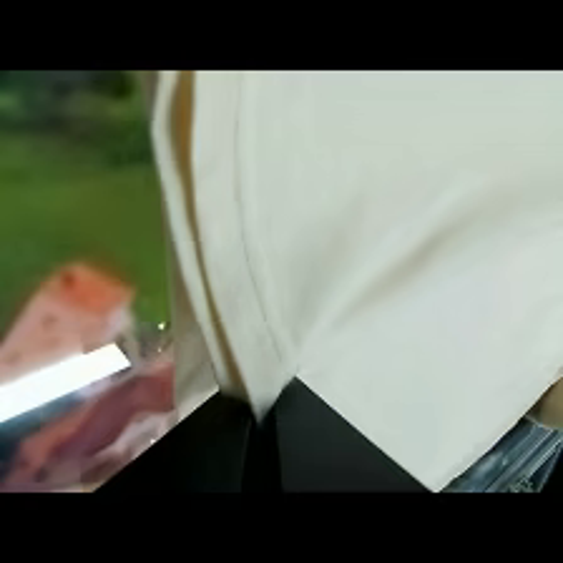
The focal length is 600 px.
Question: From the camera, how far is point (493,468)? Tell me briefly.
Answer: Close to 58.9cm.

